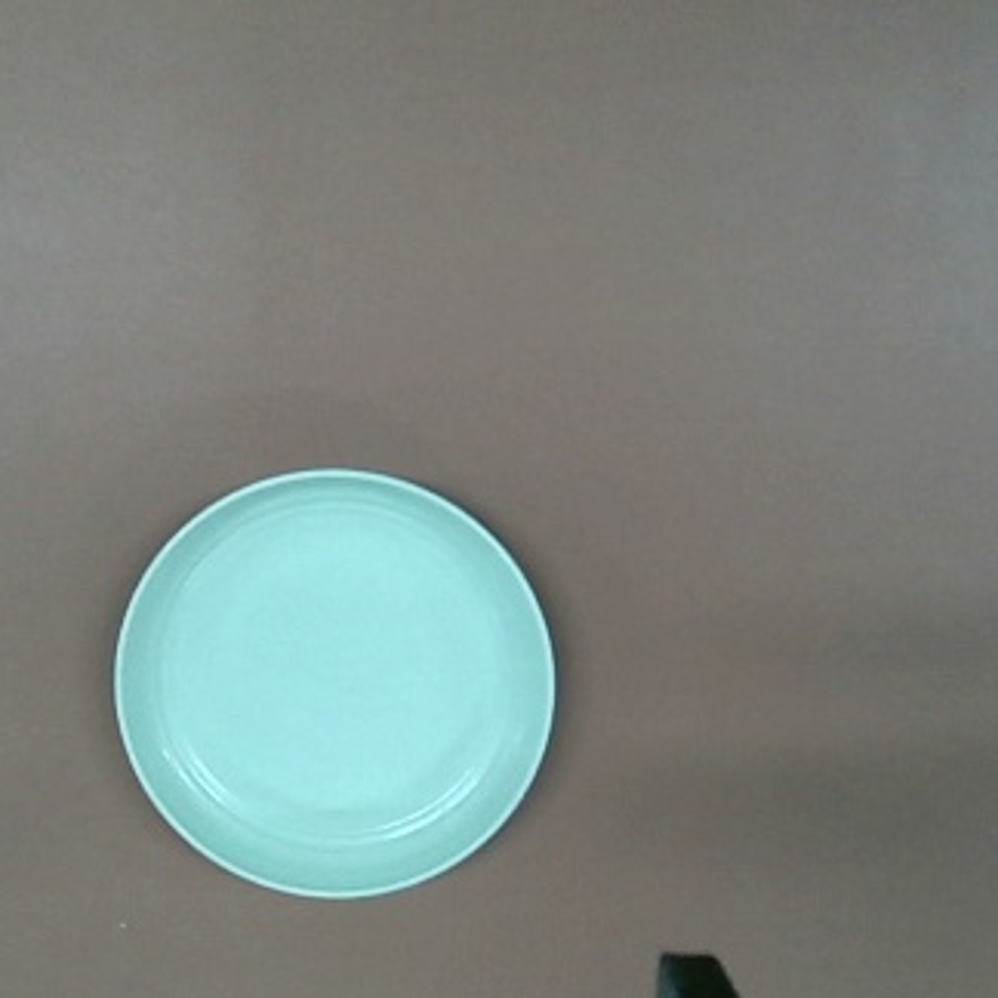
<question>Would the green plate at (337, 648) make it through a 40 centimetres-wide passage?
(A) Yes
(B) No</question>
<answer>A</answer>
